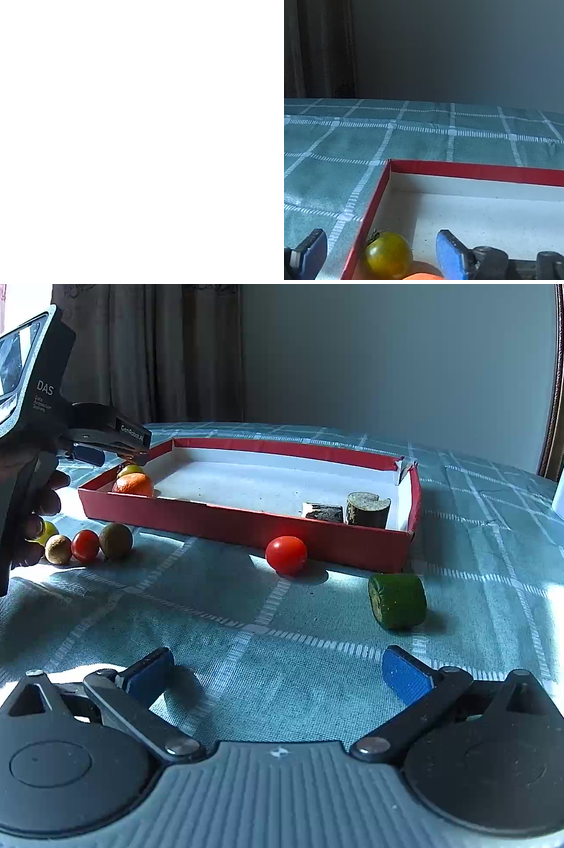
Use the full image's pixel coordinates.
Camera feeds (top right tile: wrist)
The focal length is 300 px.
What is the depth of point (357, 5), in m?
1.117
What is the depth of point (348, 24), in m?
1.143
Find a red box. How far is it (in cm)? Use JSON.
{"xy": [517, 173], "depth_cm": 27.1}
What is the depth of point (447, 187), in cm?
28.4
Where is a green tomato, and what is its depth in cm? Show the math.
Position in the image: (389, 259)
Edges: (364, 255), (412, 255)
Span in the image = 412 − 364 = 48 px
Actual span ≈ 3.2 cm
Distance = focal length × actual span ÷ span in the image = 300 × 3.2 ÷ 48 = 20.0 cm
